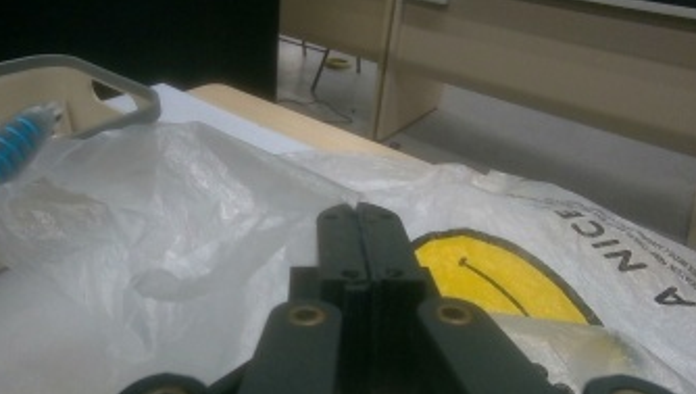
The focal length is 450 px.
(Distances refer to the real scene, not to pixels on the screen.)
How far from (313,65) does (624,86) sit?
170.5 cm

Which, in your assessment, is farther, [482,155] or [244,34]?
[482,155]

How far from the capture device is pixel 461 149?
2.091 metres

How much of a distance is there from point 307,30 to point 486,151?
0.955 metres

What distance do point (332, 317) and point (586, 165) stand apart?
2.261 meters

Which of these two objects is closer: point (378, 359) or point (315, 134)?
point (378, 359)

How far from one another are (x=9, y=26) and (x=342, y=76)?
76.14 inches

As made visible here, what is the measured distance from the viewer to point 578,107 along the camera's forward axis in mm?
1567

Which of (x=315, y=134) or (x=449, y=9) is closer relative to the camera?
(x=315, y=134)

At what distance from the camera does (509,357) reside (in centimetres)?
6.2

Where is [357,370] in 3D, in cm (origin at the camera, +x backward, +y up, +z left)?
(-8.1, -3.1, -0.2)

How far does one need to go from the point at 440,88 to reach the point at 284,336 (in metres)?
2.378

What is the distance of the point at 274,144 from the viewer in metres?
0.520

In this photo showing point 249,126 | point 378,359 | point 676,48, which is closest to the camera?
point 378,359

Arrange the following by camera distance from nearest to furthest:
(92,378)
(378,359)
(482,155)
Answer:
1. (378,359)
2. (92,378)
3. (482,155)

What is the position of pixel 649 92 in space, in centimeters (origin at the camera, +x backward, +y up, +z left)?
(-143.9, 31.3, -90.3)

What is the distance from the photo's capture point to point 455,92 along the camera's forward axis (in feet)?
8.583

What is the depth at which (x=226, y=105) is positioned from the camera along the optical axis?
65.8cm

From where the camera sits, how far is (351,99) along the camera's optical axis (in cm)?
237.6

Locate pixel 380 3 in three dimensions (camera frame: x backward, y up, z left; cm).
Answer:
(-173.2, 72.6, -11.7)

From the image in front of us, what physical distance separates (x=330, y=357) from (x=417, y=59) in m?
1.818

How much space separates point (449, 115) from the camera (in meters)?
2.370

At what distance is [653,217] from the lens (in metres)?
1.783
